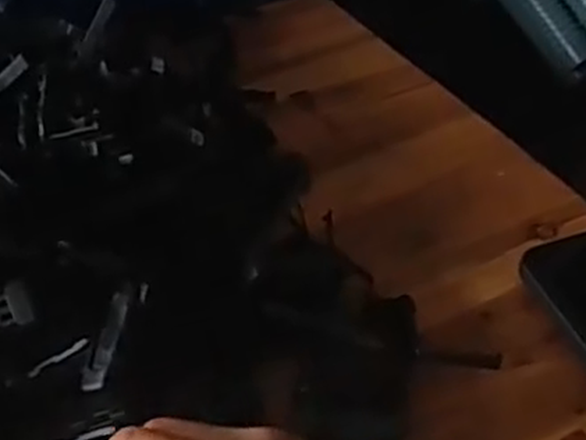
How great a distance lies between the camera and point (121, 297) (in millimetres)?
361

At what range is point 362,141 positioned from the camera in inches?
21.23

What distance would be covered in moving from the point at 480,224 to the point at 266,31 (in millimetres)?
220

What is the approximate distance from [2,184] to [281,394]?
157mm

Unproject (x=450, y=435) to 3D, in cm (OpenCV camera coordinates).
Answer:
(6.8, 9.4, 39.4)

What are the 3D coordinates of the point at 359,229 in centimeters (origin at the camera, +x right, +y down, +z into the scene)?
(3.6, 0.4, 48.3)

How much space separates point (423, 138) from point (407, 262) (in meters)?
0.11

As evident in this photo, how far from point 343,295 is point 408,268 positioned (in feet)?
0.18

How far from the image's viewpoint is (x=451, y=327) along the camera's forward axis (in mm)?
441

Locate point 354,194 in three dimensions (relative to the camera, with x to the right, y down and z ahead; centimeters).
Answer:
(3.4, -1.5, 50.0)

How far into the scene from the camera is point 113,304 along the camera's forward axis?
0.36m

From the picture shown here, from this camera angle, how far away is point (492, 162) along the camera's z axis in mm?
534

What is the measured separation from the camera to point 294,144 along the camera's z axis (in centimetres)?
53.0

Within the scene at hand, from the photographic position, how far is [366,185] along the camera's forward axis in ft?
1.66

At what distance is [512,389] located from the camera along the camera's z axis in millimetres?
417

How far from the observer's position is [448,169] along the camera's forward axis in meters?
0.53

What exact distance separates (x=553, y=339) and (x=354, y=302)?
9.7 centimetres

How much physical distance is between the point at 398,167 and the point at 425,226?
48 mm
